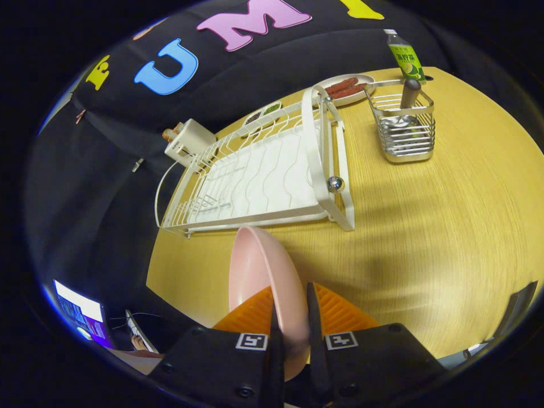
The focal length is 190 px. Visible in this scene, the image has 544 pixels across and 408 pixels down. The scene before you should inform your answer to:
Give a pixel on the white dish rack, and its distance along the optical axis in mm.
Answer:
(263,175), 367 mm

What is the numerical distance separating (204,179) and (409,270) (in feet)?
1.911

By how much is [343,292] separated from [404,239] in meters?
0.096

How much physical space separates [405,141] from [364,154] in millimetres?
73

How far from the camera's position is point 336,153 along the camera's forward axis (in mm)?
276

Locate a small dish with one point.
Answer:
(263,113)

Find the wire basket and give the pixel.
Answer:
(405, 133)

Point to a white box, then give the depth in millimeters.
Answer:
[188,141], 531 millimeters

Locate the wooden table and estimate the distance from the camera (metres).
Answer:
(439, 238), 0.133 metres

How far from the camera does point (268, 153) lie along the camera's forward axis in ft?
1.333

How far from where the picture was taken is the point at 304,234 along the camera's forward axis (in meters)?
0.247

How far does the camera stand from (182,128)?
22.50 inches

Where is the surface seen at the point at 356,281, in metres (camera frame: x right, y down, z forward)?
(0.090, 0.098, 0.170)

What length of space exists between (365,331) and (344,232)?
16.4 cm

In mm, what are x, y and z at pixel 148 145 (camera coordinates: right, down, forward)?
(-742, -397, 861)

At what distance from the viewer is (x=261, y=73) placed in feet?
1.725

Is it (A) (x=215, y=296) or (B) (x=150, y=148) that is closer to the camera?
(A) (x=215, y=296)

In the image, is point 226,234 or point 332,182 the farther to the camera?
point 226,234

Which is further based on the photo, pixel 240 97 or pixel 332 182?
pixel 240 97

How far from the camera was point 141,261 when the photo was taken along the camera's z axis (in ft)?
2.682

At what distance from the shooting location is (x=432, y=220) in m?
0.148

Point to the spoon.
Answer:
(409, 95)

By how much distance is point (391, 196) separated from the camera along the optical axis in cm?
19.6
